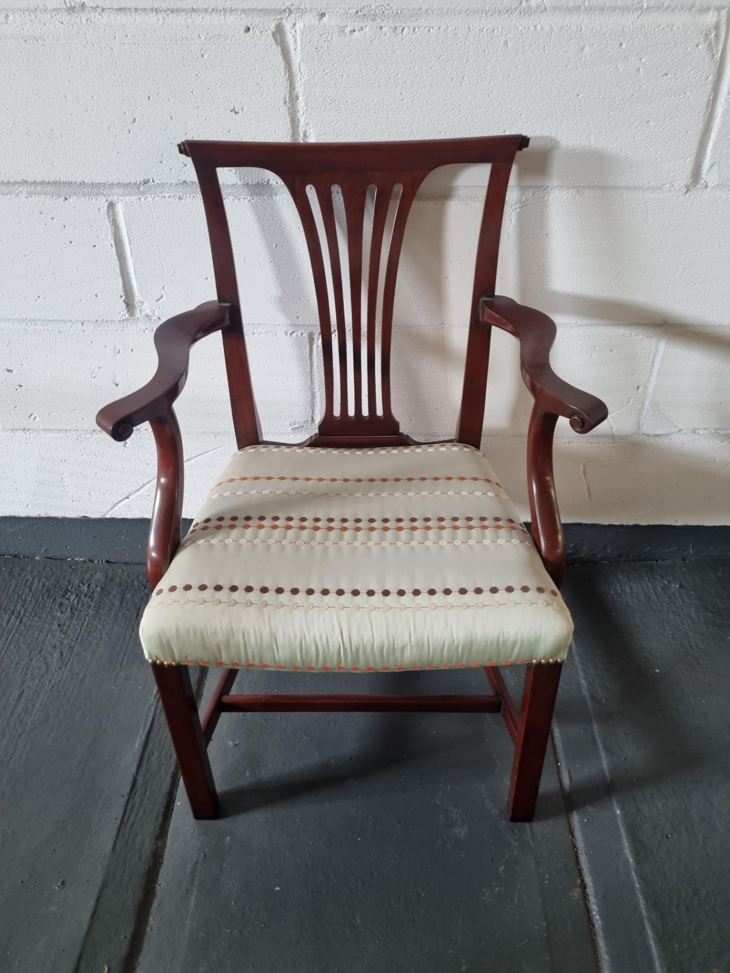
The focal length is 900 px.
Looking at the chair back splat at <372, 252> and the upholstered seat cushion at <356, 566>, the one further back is the chair back splat.
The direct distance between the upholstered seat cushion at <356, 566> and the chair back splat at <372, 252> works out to 46 centimetres.
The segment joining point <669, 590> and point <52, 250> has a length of 120 centimetres.
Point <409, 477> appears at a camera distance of 121 centimetres.
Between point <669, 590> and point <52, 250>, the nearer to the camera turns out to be point <52, 250>.
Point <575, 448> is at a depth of 156 centimetres.
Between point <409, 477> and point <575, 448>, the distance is 47 centimetres.
